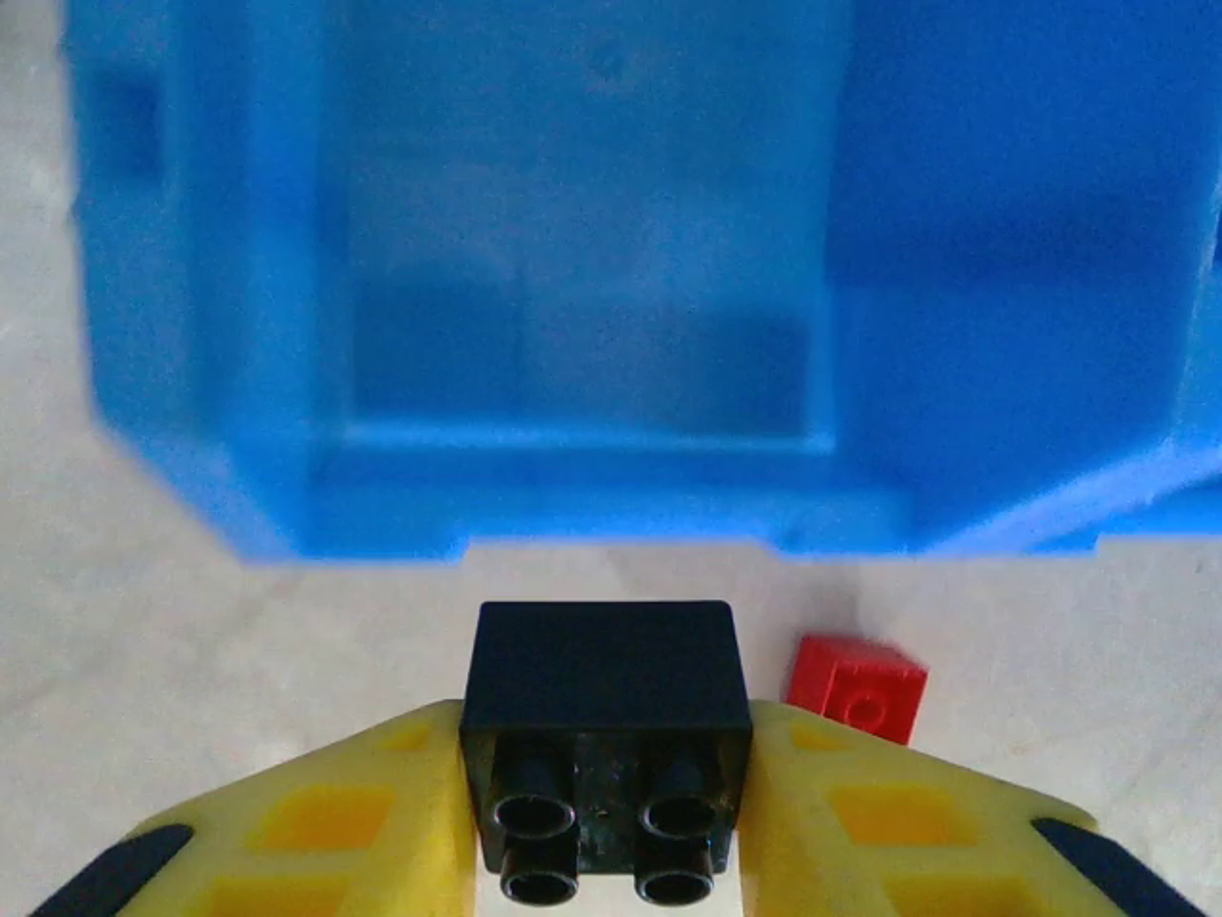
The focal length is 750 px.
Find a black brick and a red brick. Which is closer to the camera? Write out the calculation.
Black brick: at (608, 671), depth ≈ 8.5 cm
Red brick: at (856, 686), depth ≈ 21.5 cm
Compare the depths: 8.5 < 21.5
Closer to the camera: black brick
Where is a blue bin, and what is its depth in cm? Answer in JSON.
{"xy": [592, 287], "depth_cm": 19.7}
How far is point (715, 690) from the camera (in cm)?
8.3
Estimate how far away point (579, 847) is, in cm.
8.9
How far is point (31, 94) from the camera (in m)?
0.167
